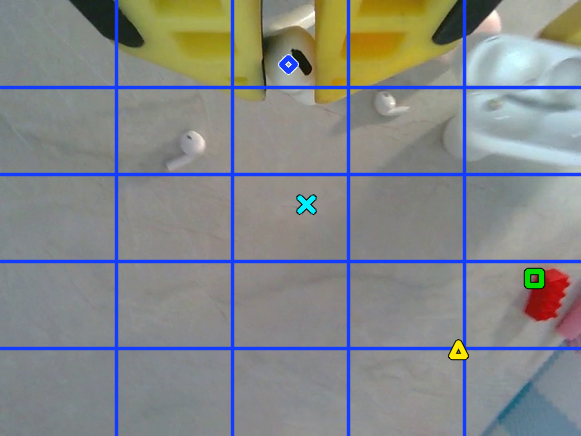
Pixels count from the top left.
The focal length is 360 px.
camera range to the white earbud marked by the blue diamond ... 0.080 m
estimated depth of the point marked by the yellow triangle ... 0.453 m
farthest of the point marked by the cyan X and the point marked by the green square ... The point marked by the green square
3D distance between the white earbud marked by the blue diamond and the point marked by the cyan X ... 0.217 m
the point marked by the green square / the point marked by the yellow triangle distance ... 0.130 m
